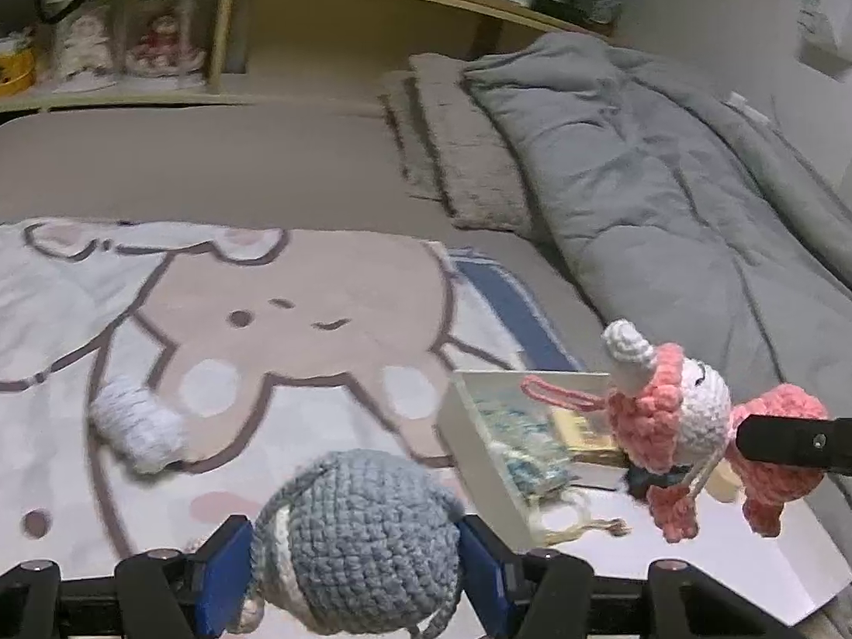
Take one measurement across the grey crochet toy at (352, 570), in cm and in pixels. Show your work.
Actual span ≈ 4.7 cm
Endpoints: (328, 633), (398, 457)
Apparent span = √((398 − 328)² + (633 − 457)²) = 189 px
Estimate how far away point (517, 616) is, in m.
0.096
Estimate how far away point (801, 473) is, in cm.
17.7
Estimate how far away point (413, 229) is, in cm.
79.6
